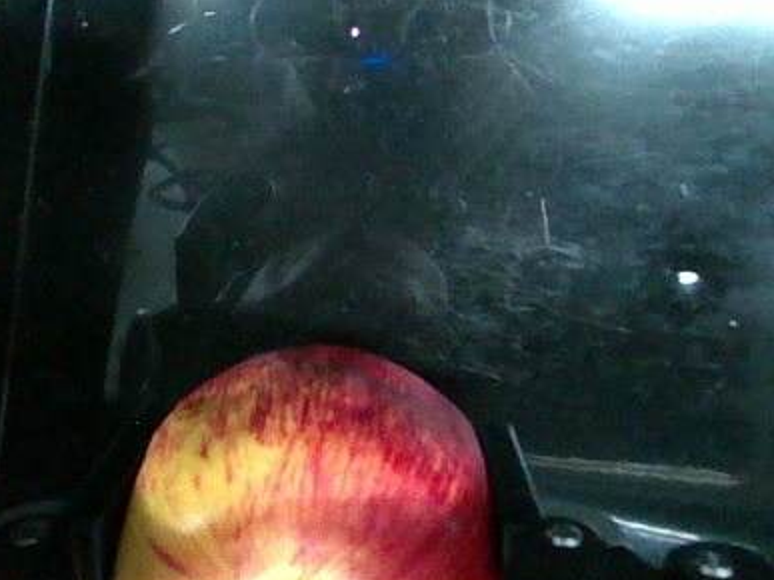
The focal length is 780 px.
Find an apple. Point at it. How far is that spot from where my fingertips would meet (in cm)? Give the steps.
Where the fingertips would meet: pixel (317, 487), depth ~ 16.4 cm
Apple: pixel (309, 527), depth ~ 11.5 cm
Ahead = object depth - fingertip depth = 11.5 - 16.4 = -4.9 cm
Right of the fingertips ~ 0.2 cm
Down from the fingertips ~ -1.3 cm
Total distance = sqrt(ahead**2 + right**2 + down**2) = sqrt((-4.9)**2 + 0.2**2 + (-1.3)**2) = 5.1 cm
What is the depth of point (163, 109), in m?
0.17
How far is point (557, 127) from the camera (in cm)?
16.6
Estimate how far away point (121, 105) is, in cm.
16.9
